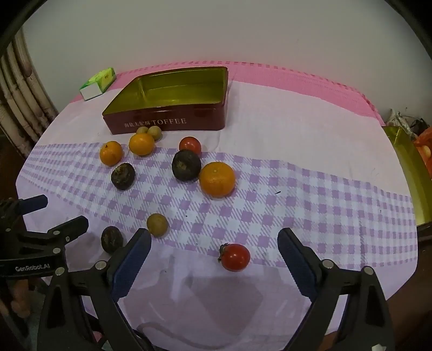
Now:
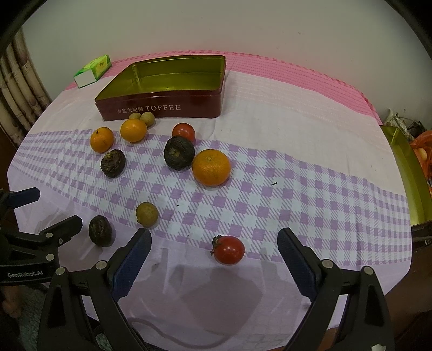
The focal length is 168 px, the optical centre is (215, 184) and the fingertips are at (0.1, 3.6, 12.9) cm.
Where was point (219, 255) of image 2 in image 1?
[226, 262]
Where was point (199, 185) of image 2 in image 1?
[206, 196]
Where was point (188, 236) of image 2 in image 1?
[196, 244]
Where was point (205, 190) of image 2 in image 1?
[212, 200]
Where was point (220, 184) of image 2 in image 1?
[226, 195]
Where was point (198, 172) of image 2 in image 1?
[205, 184]
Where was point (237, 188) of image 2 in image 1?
[242, 198]
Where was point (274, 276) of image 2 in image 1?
[278, 280]
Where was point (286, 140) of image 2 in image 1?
[288, 148]
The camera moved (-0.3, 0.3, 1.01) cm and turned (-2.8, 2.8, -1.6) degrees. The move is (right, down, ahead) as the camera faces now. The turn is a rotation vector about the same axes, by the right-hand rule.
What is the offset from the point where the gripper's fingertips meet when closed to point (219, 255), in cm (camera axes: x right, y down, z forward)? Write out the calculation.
Match in image 1: (226, 262)
Lens distortion: small
With the camera's turn undone = (226, 262) rotated by (2.8, -2.8, 1.6) degrees = (216, 252)
Shift in x = 216 - 219 = -3 px, too small to triangulate
Estimated depth ≈ 14.5 cm
Right of the camera ≈ 0.4 cm
Down from the camera ≈ 6.6 cm
From the fingertips = (right, down, depth) - fingertips = (0.4, 6.6, 14.5) - (0.1, 3.6, 12.9) = (0.3, 3.0, 1.6) cm
Would the fingertips close on that exact spot? no
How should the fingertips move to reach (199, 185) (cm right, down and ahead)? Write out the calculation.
Match in image 1: (206, 196)
Lens distortion: small
With the camera's turn undone = (206, 196) rotated by (2.8, -2.8, 1.6) degrees = (198, 187)
Shift in y = 187 - 185 = 2 px, too small to triangulate
Estimated depth ≈ 19.5 cm
Right of the camera = (x - centre x) · depth / focal length = (199 - 215) · 19.5 / 168 = -1.9 cm
Down from the camera = (y - centre y) · depth / focal length = (185 - 184) · 19.5 / 168 = 0.1 cm
From the fingertips = (right, down, depth) - fingertips = (-1.9, 0.1, 19.5) - (0.1, 3.6, 12.9) = (-2.0, -3.5, 6.6) cm
Would the fingertips close on that exact spot? no
